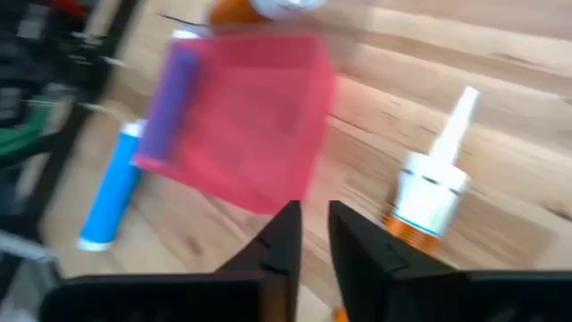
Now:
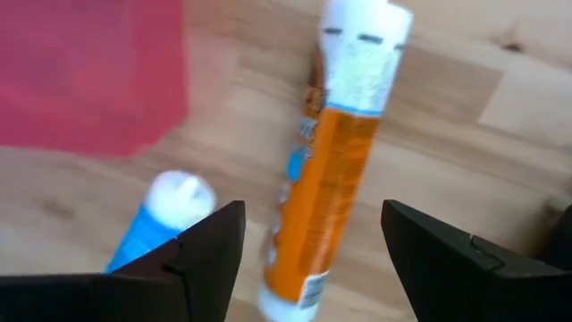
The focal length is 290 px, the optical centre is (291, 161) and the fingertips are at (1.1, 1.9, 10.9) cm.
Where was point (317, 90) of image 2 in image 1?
[392, 207]
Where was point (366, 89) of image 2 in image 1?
[426, 213]
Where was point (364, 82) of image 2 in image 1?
[425, 207]
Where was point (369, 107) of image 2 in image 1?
[428, 227]
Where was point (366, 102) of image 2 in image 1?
[426, 223]
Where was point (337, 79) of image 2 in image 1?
[405, 201]
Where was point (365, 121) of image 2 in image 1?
[424, 236]
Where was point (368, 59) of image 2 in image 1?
[428, 193]
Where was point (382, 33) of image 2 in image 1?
[439, 179]
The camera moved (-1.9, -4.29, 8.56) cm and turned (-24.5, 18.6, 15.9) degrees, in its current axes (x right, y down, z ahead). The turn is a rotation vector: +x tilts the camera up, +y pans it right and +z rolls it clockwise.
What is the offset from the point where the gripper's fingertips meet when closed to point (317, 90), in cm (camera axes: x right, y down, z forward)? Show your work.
Match in image 1: (392, 207)
Lens distortion: small
With the camera's turn undone = (392, 207) rotated by (24.5, -18.6, -15.9) degrees = (287, 66)
Disparity in x = 287 - 317 = -30 px
Pixels from centre = 287 - 291 = -4 px
Depth = (focal length · move right - pixels from centre · move ahead) / disparity = (290 · (-1.9) - (-4) · 8.56) / (-30) = (-551 - (-34.24)) / (-30) = -516.76 / (-30) = 17.2 cm
Right of the camera = (x - centre x) · depth / focal length = (317 - 291) · 17.2 / 290 = 1.5 cm
Down from the camera = (y - centre y) · depth / focal length = (90 - 161) · 17.2 / 290 = -4.2 cm
Offset = (right, down, depth) - fingertips = (1.5, -4.2, 17.2) - (1.1, 1.9, 10.9) = (0.4, -6.1, 6.3) cm
Between the fingers? no
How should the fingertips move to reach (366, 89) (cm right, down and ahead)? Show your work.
Match in image 1: (426, 213)
Lens distortion: small
With the camera's turn undone = (426, 213) rotated by (24.5, -18.6, -15.9) degrees = (317, 64)
Disparity in x = 317 - 366 = -49 px
Pixels from centre = 317 - 291 = 26 px
Depth = (focal length · move right - pixels from centre · move ahead) / disparity = (290 · (-1.9) - 26 · 8.56) / (-49) = (-551 - 222.56) / (-49) = -773.56 / (-49) = 15.8 cm
Right of the camera = (x - centre x) · depth / focal length = (366 - 291) · 15.8 / 290 = 4.1 cm
Down from the camera = (y - centre y) · depth / focal length = (89 - 161) · 15.8 / 290 = -3.9 cm
Offset = (right, down, depth) - fingertips = (4.1, -3.9, 15.8) - (1.1, 1.9, 10.9) = (3.0, -5.8, 4.9) cm
Between the fingers? no
